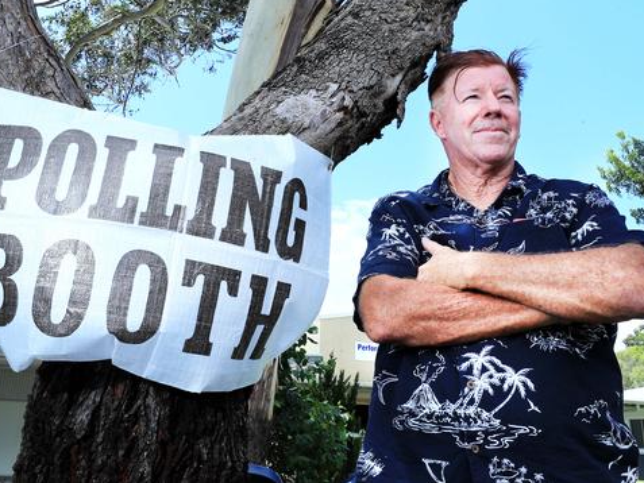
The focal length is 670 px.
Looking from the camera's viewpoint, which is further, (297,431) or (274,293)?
(297,431)

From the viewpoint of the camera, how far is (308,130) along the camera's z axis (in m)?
2.36

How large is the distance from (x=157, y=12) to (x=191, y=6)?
1289 millimetres

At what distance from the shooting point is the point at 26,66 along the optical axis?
2372 mm

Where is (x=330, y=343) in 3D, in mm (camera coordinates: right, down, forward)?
(306, 3790, 24952)

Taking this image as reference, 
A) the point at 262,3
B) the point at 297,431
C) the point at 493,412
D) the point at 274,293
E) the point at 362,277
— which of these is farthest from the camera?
the point at 297,431

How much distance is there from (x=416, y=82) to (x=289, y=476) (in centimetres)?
379

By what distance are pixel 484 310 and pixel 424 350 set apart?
0.55ft

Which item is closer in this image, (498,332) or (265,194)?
(498,332)

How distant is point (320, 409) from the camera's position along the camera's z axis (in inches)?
236

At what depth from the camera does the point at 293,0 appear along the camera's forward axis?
393 cm

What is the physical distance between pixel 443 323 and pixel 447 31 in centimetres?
169

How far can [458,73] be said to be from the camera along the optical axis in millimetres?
2007

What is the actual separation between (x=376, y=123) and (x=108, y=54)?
8.61 meters

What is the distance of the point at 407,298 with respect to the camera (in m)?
1.61

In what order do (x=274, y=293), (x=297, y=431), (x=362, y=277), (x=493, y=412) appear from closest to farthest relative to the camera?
1. (x=493, y=412)
2. (x=362, y=277)
3. (x=274, y=293)
4. (x=297, y=431)

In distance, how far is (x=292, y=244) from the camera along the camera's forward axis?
213 cm

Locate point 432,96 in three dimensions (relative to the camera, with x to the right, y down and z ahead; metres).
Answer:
(0.35, -0.45, 2.09)

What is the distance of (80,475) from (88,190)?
78 centimetres

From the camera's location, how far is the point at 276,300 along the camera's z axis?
2065mm

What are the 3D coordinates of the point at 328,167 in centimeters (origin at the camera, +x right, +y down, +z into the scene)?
(2, -26, 238)

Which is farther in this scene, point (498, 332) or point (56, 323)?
point (56, 323)

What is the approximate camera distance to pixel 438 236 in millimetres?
1799
